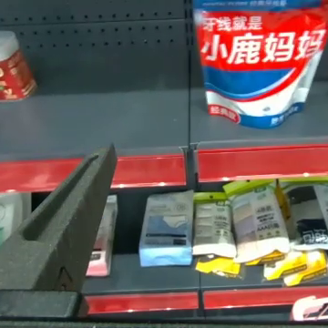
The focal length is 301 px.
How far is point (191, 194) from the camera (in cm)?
80.8
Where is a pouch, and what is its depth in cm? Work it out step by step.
Location: (257, 59)
Edges: (200, 64), (318, 64)
Apparent size = 318 - 200 = 118 px
Real size ≈ 13.9 cm
Distance = focal length * real size / apparent size = 301 * 13.9 / 118 = 35.5 cm
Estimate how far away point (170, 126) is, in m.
0.395
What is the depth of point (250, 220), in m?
0.716
